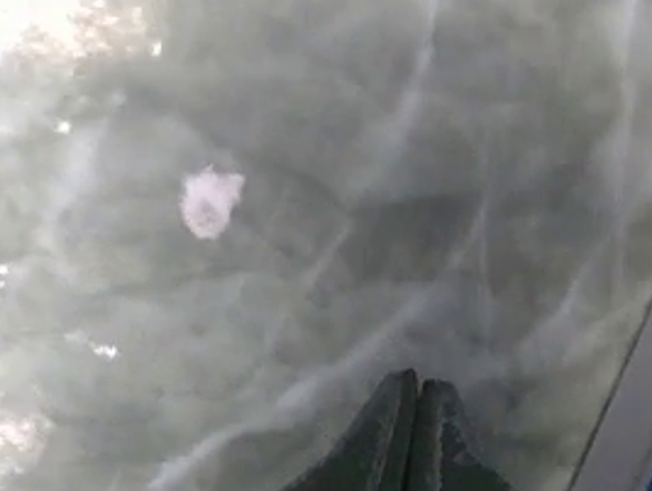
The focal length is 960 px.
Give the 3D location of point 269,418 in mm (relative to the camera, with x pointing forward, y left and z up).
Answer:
(151, 8, -27)

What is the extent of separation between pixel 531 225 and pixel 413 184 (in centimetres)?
2.0

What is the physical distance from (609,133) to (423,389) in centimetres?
5.2

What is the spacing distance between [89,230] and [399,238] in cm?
4.5

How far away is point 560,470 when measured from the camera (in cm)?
15.7

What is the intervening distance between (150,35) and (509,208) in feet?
0.194

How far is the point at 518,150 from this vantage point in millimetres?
149

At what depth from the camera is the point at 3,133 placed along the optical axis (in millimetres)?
141

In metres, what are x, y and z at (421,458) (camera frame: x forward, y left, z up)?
(0.106, -0.011, -0.024)

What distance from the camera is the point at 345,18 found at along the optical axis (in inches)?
5.65

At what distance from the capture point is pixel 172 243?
14.5 cm

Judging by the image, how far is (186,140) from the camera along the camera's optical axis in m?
0.144

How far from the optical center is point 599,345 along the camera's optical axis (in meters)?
0.155

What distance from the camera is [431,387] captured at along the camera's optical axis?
0.136m

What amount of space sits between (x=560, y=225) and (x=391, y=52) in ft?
0.126

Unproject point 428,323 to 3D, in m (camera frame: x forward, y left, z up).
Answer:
(0.151, -0.017, -0.012)

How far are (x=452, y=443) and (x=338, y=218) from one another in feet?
0.158

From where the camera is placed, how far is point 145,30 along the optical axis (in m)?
0.141
